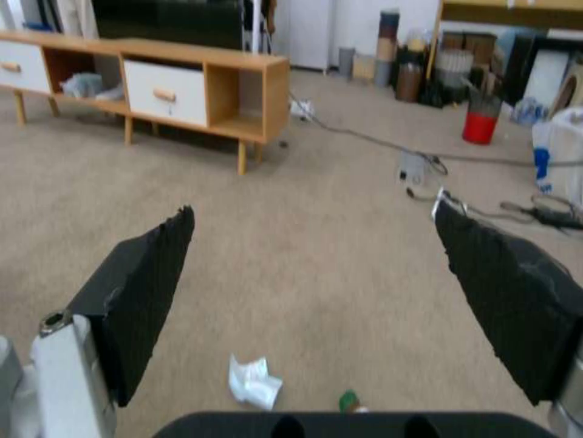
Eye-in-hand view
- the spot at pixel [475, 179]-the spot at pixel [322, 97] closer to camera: the spot at pixel [475, 179]
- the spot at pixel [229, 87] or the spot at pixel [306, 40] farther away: the spot at pixel [306, 40]
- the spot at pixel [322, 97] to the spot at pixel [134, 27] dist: 5 ft
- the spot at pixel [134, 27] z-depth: 6 ft
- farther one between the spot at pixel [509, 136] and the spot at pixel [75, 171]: the spot at pixel [509, 136]
